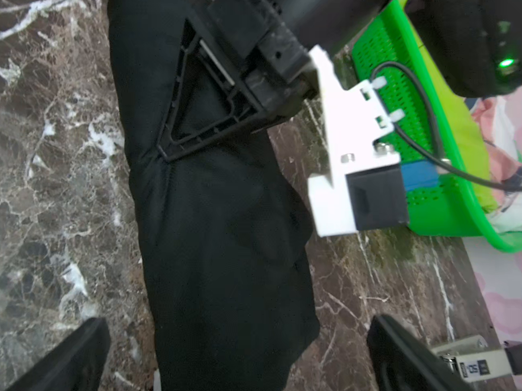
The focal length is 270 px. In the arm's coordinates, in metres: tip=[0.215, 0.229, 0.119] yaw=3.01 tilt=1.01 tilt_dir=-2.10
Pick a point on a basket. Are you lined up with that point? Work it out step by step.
Basket: pixel (445, 209)
Where the gripper would land if lowered vertically: (159, 323)
Offset right in the image ≈ 0.315 m
Offset up in the image ≈ 0.114 m
Image right, in the arm's axes = (cos(yaw), sin(yaw)) = (cos(3.01), sin(3.01)) = (-0.991, 0.131)
Image up, in the arm's axes = (-sin(yaw), cos(yaw)) = (-0.131, -0.991)
Move = offset right × image right + offset up × image up = 0.315 × (-0.991, 0.131) + 0.114 × (-0.131, -0.991) = (-0.327, -0.072) m
Goal = tip + move = (0.215, 0.229) + (-0.327, -0.072) = (-0.112, 0.157) m
Length of the move = √((-0.327)² + (-0.072)²) = 0.335 m
Lined up (within 0.02 m)? 0.335 ≥ 0.02, so no
